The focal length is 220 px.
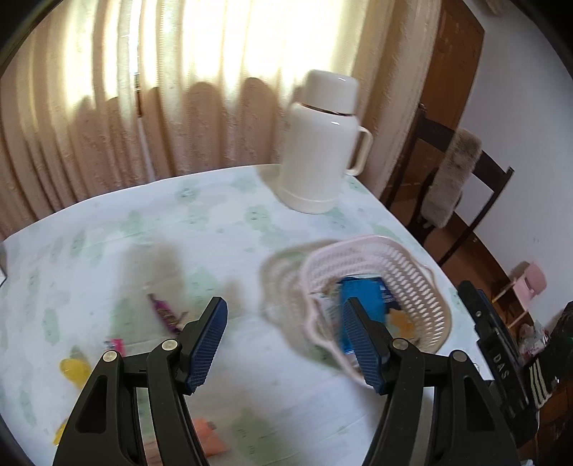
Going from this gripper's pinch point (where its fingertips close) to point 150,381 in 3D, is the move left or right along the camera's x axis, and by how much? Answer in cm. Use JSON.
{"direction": "left", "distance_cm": 4.2}

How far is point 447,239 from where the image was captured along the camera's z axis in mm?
1652

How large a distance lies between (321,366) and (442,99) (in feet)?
6.252

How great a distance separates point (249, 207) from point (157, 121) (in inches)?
23.89

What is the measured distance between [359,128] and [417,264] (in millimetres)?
227

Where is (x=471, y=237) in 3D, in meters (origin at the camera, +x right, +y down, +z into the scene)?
(1.787, -0.056, 1.552)

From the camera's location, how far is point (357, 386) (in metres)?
0.202

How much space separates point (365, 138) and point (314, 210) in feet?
0.537

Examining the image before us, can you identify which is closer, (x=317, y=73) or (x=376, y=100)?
(x=317, y=73)

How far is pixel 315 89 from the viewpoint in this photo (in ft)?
0.846

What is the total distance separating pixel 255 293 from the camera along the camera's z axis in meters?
0.272

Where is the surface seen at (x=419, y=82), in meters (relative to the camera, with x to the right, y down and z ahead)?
(0.713, -0.853, 0.767)

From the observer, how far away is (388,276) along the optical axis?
0.915 ft

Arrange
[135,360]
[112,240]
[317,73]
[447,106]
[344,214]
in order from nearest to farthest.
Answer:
[135,360] < [317,73] < [112,240] < [344,214] < [447,106]

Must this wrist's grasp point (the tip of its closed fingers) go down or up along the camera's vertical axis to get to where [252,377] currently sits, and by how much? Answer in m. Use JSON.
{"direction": "down", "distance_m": 0.107}

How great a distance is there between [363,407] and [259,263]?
0.757 ft

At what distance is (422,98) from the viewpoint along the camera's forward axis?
102.7 centimetres

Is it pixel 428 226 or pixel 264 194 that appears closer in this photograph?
pixel 264 194

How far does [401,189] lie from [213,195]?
1857mm

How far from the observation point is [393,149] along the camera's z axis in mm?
1075

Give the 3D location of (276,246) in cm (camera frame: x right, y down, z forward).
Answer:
(-1.3, 0.5, 32.8)

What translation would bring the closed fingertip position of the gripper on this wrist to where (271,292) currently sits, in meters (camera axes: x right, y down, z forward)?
(-0.017, 0.028, 0.145)

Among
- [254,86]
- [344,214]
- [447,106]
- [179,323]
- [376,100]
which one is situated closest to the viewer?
[179,323]

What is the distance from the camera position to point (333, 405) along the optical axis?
0.186 metres

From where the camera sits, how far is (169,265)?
0.909ft

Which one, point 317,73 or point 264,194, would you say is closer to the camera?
point 317,73

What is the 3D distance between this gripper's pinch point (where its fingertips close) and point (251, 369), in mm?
131
